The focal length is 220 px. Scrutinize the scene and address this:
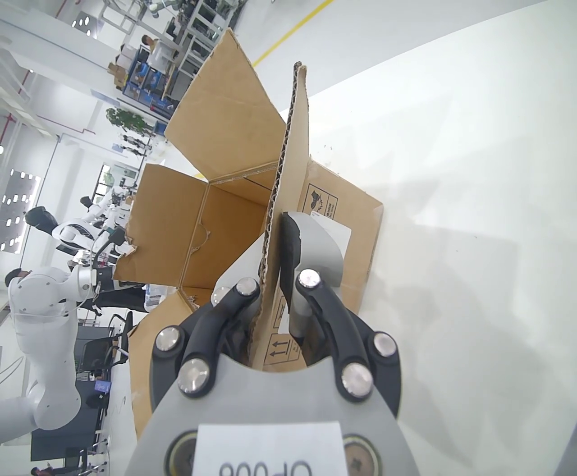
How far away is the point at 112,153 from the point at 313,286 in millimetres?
7122

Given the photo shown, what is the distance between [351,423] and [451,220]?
273mm

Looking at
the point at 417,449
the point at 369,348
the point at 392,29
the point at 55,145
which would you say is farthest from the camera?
the point at 55,145

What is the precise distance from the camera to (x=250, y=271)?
0.321ft

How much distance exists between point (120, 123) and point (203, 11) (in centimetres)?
310.1

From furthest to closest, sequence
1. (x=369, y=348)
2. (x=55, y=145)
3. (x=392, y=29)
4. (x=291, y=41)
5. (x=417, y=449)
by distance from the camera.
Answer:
(x=55, y=145)
(x=291, y=41)
(x=392, y=29)
(x=417, y=449)
(x=369, y=348)

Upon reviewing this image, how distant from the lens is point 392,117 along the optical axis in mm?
335

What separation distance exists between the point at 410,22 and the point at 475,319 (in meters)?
1.73

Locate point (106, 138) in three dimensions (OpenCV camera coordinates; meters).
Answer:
(-4.348, -2.258, 5.226)

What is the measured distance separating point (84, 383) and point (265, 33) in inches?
249.32

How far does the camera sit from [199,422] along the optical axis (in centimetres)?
4.9

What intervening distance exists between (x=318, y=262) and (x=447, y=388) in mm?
248

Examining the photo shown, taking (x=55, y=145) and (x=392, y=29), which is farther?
(x=55, y=145)

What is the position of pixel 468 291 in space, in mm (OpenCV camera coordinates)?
(199, 67, 216)

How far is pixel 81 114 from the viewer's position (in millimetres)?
4895

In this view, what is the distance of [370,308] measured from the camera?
294 mm

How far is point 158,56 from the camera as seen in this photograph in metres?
4.19

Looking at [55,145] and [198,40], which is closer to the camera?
[198,40]

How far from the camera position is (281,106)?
6.302 feet

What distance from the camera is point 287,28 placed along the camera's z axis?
2.32 meters

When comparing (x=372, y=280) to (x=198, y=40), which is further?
(x=198, y=40)

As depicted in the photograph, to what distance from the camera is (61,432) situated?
3.23 m

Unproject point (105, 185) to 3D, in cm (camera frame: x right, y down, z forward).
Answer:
(-432.8, -108.6, 522.4)
